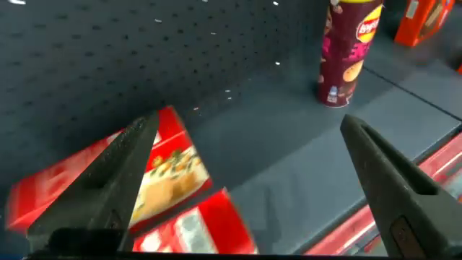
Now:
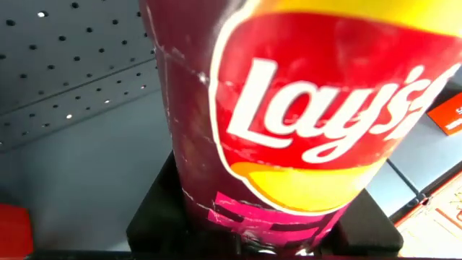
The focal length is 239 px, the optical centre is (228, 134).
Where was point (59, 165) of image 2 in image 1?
[216, 136]
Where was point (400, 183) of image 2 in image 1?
[444, 114]
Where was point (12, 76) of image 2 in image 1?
[203, 82]
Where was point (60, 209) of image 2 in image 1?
[225, 156]
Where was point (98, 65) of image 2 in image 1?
[236, 73]
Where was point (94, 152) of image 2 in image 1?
[233, 127]
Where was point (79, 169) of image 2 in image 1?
[228, 136]
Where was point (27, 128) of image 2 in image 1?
[198, 117]
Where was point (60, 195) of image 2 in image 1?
[222, 150]
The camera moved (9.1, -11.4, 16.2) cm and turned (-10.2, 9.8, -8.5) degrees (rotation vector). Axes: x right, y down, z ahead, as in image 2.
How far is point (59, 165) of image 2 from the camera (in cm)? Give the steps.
In image 1: (216, 136)
Lens distortion: small
Corrected for the turn = (216, 136) rotated by (10.2, -9.8, 8.5) degrees = (177, 88)
Disparity in x = 177 - 59 = 118 px
Pixels from centre = 177 - 228 = -51 px
Depth = (focal length * move right - pixels from centre * move ahead) / disparity = (239 * 9.1 - (-51) * 16.2) / 118 = (2174.9 - (-826.2)) / 118 = 3001.1 / 118 = 25.4 cm
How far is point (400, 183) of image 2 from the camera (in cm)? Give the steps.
In image 1: (444, 114)
Lens distortion: small
Corrected for the turn = (444, 114) rotated by (10.2, -9.8, 8.5) degrees = (386, 102)
Disparity in y = 102 - 183 = -81 px
Pixels from centre = 102 - 134 = -32 px
Depth = (focal length * move down - pixels from centre * move ahead) / disparity = (239 * (-11.4) - (-32) * 16.2) / (-81) = (-2724.6 - (-518.4)) / (-81) = -2206.2 / (-81) = 27.2 cm
